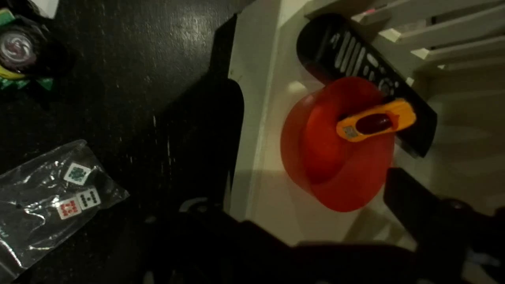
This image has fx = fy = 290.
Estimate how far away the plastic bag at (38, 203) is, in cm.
23.8
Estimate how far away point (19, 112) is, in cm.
23.4
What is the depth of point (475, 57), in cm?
30.8
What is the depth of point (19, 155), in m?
0.24
